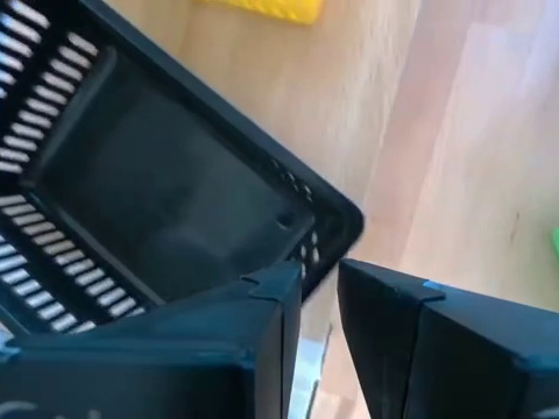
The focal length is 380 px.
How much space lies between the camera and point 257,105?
0.562 ft

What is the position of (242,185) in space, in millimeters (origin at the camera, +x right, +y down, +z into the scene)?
(-18, -12, 184)

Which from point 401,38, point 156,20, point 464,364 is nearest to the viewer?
point 464,364

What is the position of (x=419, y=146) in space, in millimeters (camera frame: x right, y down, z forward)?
(113, -51, 302)

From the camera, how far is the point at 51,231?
194 millimetres

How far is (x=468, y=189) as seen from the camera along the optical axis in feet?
0.970

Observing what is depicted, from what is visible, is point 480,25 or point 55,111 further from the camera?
point 480,25

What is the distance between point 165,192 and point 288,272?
0.118 meters

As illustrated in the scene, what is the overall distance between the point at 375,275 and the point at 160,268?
0.139 metres

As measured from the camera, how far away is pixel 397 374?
0.212 ft

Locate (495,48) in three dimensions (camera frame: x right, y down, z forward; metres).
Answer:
(0.167, -0.125, 0.287)

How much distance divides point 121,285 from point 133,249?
0.062 feet

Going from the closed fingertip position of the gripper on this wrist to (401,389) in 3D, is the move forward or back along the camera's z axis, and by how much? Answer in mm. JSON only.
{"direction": "back", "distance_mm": 46}

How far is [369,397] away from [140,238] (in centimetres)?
15.1

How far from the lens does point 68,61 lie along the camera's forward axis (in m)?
0.186

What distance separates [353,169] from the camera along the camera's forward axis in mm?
166

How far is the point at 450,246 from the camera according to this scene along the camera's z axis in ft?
0.986

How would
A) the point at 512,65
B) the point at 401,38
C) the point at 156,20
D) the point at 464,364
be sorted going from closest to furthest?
the point at 464,364 < the point at 401,38 < the point at 156,20 < the point at 512,65

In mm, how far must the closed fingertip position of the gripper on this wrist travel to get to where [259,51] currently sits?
110

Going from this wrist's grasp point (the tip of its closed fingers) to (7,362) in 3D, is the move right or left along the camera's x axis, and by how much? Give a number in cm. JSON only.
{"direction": "left", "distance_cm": 3.7}

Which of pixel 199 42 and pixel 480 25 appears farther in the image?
pixel 480 25

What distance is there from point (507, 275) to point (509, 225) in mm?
40

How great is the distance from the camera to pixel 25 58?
17.8 centimetres

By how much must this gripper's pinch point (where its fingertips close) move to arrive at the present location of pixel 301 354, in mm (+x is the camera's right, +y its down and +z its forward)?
(-2, 50, 70)

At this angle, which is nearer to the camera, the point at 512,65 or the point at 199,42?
the point at 199,42

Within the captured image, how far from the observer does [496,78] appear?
0.288 m

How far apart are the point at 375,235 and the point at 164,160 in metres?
0.190
